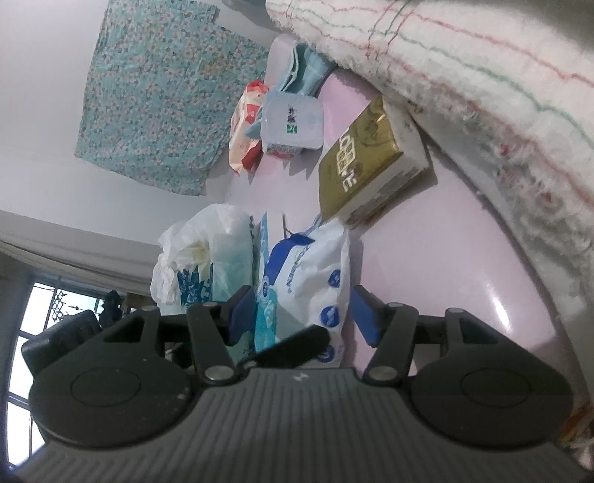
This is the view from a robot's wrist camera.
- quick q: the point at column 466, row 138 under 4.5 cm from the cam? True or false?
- False
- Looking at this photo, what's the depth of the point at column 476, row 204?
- Somewhere near 12 cm.
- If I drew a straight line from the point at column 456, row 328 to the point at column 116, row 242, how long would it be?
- They're about 195 cm apart.
